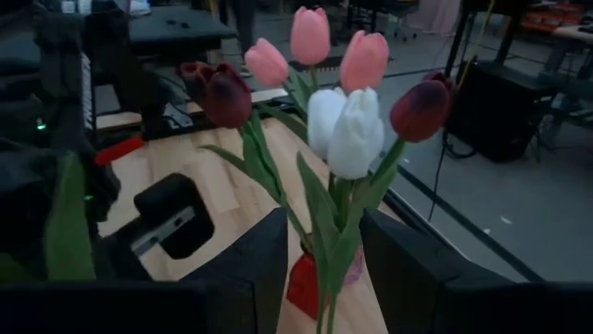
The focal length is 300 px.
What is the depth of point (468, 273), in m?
0.063
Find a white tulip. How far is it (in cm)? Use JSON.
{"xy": [357, 139], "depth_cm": 15.9}
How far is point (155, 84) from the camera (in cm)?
68.0
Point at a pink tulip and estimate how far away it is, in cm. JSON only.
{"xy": [309, 33], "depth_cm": 25.3}
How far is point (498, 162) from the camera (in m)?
2.085
